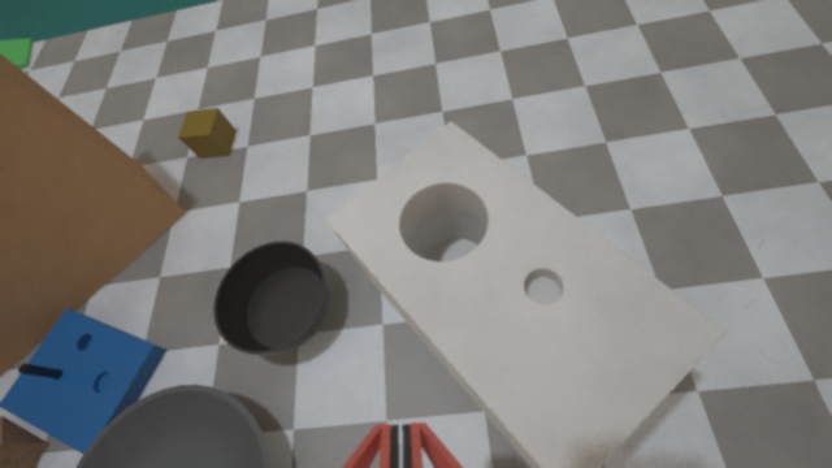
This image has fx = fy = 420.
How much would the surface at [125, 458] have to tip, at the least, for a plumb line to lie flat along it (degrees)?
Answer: 51
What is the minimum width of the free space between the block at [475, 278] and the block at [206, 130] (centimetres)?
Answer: 15.8
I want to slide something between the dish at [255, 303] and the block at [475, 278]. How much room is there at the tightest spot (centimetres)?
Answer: 1.9
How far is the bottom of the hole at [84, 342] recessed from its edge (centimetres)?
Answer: 0.7
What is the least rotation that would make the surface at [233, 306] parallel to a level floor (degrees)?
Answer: 74
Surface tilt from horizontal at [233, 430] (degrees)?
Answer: 37
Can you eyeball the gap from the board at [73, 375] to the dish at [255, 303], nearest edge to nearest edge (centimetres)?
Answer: 4.9
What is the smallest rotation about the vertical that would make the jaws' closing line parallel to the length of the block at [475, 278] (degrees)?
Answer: 52
